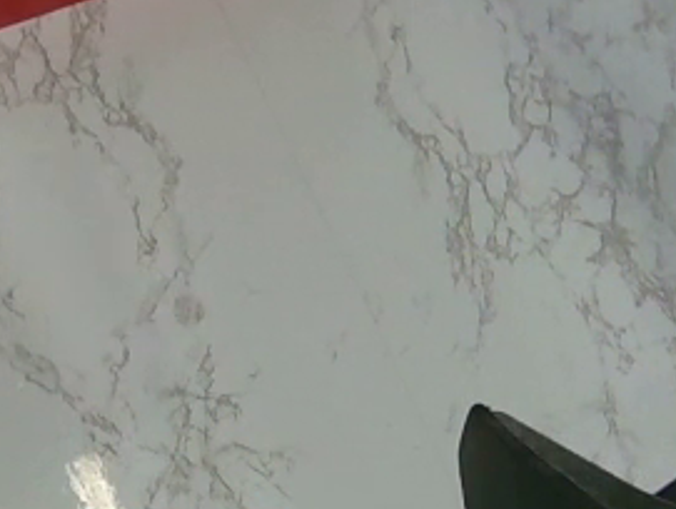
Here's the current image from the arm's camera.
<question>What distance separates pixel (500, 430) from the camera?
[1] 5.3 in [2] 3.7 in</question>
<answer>1</answer>
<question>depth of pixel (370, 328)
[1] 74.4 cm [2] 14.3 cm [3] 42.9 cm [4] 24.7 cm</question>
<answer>3</answer>
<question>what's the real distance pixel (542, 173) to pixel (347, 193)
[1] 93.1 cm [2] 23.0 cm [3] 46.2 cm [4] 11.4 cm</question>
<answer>4</answer>
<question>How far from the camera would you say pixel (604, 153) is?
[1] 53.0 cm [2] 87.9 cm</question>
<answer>1</answer>
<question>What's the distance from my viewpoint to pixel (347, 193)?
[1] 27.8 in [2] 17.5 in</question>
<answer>2</answer>
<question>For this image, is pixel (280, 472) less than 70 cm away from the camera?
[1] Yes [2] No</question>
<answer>1</answer>
